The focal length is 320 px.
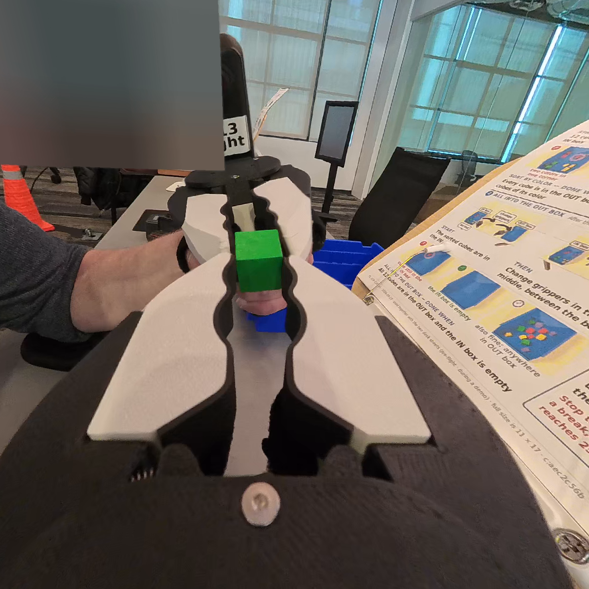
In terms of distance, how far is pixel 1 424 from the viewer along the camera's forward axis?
0.310 metres

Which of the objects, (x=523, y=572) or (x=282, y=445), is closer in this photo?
(x=523, y=572)

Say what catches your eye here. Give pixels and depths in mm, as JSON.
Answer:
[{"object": "tilted wooden board", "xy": [542, 291], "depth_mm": 242}, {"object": "cube", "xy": [258, 261], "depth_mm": 134}]

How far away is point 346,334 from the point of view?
0.296ft

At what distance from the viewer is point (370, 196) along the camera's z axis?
156.7 centimetres

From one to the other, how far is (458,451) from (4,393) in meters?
0.465

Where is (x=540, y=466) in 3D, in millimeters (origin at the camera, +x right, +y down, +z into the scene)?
(121, 86, 180)

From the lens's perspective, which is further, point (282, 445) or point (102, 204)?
point (102, 204)

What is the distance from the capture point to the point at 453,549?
0.049 m

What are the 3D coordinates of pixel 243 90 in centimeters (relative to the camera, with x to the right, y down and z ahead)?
(-3.7, -14.2, 21.4)

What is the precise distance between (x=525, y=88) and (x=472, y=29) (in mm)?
1333

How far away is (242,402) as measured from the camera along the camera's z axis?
400 mm

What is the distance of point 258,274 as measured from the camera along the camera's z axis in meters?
0.139

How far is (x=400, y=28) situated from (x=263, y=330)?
546.2cm

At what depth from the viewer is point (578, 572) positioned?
5.71 inches

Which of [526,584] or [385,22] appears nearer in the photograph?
[526,584]

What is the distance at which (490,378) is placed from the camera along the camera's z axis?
8.67 inches

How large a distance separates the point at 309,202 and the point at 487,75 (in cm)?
642.4
